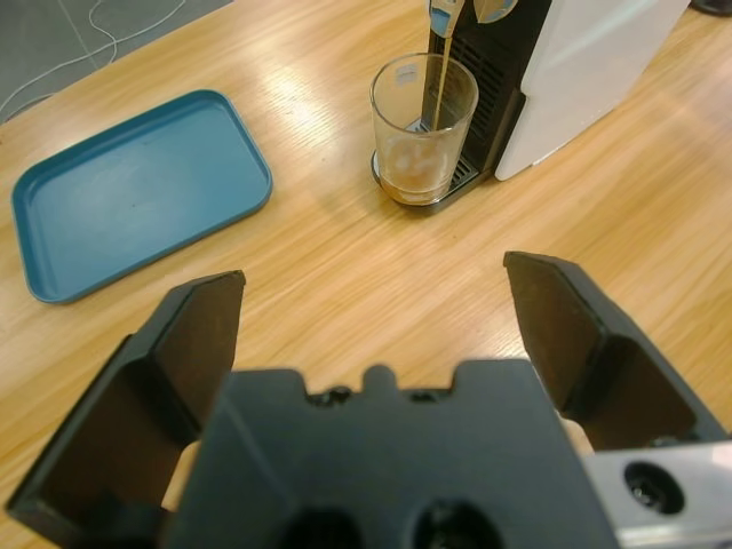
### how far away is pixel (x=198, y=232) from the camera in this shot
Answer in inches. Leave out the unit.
12.1

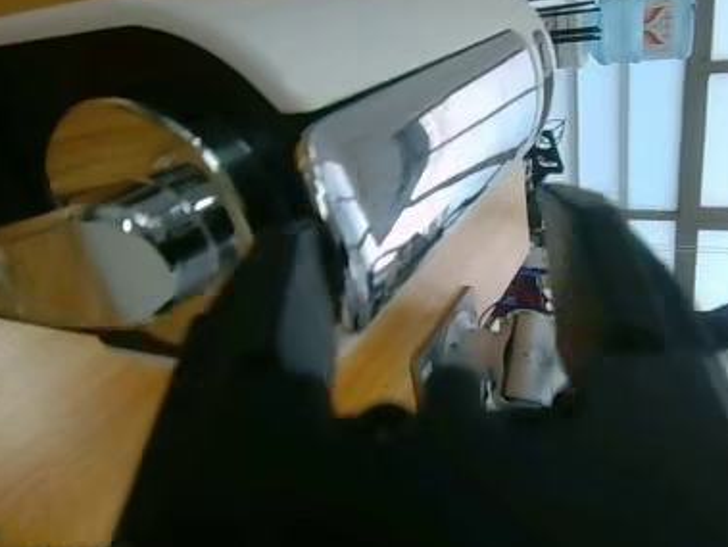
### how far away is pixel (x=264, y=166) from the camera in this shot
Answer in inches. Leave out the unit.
4.9

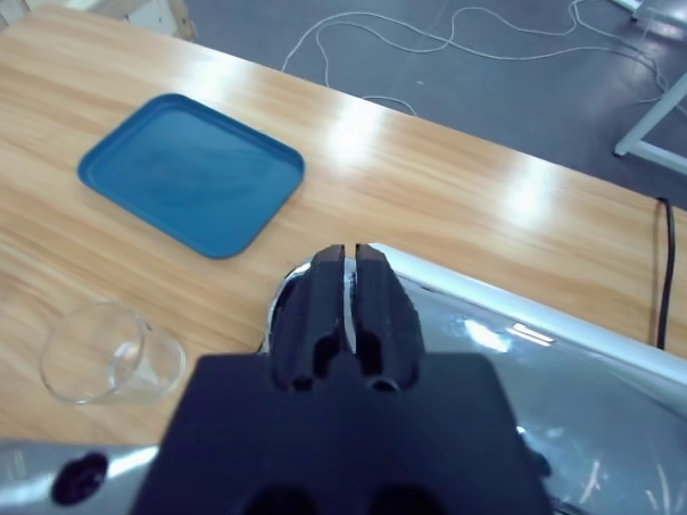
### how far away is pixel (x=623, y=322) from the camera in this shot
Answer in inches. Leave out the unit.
13.1

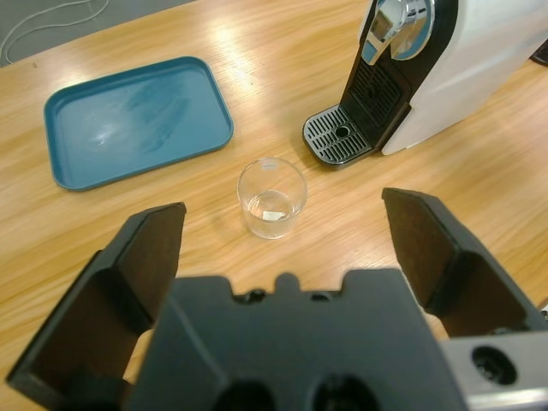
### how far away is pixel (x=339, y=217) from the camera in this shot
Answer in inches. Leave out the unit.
13.3

